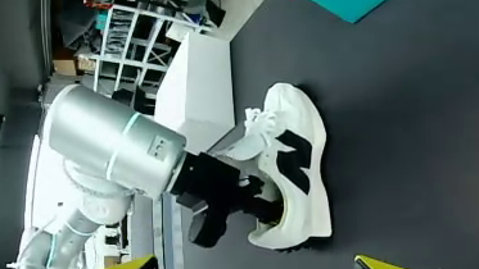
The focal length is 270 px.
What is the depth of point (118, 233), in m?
3.739
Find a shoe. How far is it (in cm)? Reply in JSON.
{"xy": [284, 136], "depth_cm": 41.4}
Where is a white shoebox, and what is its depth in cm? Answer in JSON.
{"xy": [195, 106], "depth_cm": 65.1}
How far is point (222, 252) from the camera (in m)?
0.699
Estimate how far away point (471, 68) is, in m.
0.228
